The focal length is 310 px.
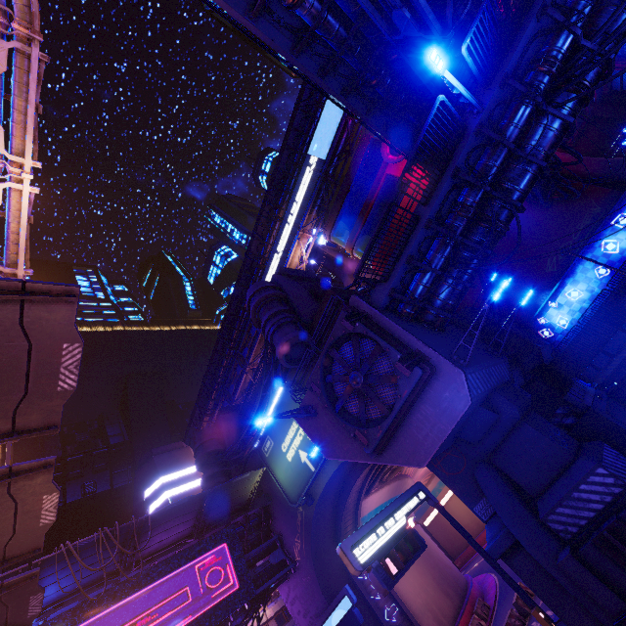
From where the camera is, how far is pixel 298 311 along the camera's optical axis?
73.5 feet

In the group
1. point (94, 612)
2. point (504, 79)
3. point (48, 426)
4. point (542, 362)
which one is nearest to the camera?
point (48, 426)

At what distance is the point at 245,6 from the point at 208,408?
5895 centimetres

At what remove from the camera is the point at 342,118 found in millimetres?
39188

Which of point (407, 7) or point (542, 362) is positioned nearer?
point (407, 7)

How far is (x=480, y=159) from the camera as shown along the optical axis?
11.8 m

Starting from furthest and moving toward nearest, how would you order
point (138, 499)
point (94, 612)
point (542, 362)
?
point (138, 499) → point (542, 362) → point (94, 612)

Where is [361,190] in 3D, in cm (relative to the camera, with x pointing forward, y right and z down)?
(3953, 611, -1550)

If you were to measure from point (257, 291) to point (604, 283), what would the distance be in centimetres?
2565

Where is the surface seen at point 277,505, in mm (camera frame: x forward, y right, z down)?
(24828, -2832, 15246)

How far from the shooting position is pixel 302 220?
1773 inches

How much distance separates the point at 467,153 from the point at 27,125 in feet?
55.5

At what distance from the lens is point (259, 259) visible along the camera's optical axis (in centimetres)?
4688

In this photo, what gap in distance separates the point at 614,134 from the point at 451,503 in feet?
188

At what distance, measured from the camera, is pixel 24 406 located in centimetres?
695

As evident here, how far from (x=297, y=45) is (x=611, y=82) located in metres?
30.6

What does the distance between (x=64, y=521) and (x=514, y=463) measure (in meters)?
86.0

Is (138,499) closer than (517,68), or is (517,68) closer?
(517,68)

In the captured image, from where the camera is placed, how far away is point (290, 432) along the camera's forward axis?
906 inches

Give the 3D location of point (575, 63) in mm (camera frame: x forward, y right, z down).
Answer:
(10664, 8948, -8515)

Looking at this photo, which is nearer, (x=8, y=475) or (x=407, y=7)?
(x=8, y=475)

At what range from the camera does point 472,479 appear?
587 inches

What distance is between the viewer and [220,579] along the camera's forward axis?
19828mm
